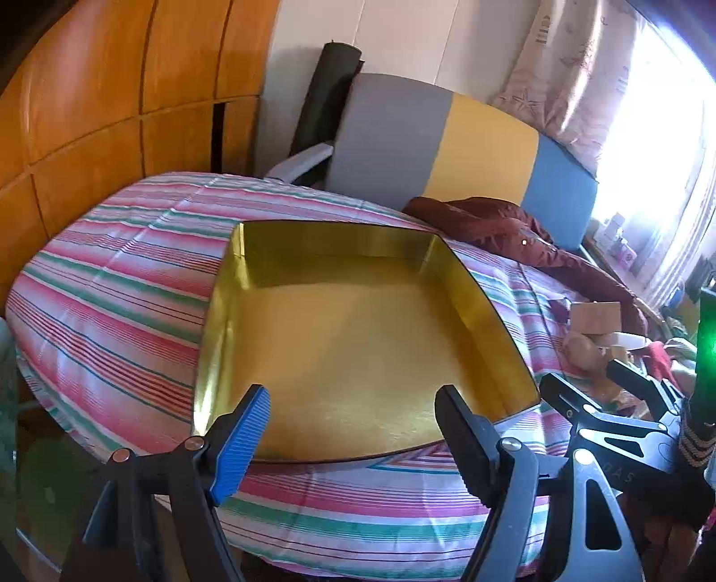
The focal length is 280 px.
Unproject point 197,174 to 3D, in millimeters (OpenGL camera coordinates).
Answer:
(-368, 328, -518)

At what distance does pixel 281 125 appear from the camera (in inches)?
43.84

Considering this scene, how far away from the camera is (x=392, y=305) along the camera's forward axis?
1.058 ft

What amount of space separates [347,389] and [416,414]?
2.62 inches

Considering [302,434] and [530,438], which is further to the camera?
[530,438]

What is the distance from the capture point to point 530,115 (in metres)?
0.75

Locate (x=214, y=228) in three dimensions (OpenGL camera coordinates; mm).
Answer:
(-213, 131, -373)

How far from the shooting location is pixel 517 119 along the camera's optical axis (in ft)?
2.37

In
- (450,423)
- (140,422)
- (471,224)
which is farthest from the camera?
(471,224)

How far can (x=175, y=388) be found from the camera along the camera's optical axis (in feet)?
0.65

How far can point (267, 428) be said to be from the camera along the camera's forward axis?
0.647 ft

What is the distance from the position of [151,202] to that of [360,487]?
22.79 inches

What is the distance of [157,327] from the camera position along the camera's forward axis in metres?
0.23

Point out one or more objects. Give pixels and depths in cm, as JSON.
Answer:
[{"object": "striped cloth", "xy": [134, 287], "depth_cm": 26.1}, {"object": "gold tray", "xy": [358, 340], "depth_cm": 27.8}]

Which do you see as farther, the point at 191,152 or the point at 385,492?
the point at 191,152

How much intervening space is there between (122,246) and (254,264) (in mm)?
234

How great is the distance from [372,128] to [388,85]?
0.20m

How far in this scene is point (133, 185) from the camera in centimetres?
45.5
